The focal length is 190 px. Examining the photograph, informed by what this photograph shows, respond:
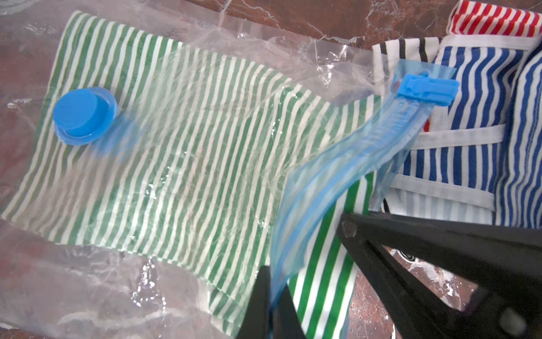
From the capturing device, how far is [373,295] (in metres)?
0.194

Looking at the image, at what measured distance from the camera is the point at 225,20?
19.7cm

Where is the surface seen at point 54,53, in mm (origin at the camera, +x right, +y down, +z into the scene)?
(-206, -102, 181)

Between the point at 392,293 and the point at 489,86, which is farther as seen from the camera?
the point at 489,86

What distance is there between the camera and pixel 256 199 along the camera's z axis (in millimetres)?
169

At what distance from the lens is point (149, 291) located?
176 mm

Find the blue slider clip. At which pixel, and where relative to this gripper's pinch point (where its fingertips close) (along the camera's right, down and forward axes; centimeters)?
(422,89), offset (10.4, -10.0, 3.3)

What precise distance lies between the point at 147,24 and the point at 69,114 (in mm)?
108

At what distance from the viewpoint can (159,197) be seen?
168 millimetres

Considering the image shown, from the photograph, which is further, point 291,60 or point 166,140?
point 291,60

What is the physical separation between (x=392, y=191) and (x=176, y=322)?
23.2 centimetres

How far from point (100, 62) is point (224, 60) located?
11.9 centimetres

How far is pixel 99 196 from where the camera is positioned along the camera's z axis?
0.550ft

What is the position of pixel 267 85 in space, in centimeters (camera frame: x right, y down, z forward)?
(-0.2, -7.5, 18.6)

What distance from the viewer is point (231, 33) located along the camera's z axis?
196 mm

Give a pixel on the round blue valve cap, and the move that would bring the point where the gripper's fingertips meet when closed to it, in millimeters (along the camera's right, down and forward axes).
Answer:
(83, 116), offset (-151, -89, 58)

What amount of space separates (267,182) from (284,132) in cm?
4.6

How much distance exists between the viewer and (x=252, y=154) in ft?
0.574

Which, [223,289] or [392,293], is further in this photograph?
[223,289]
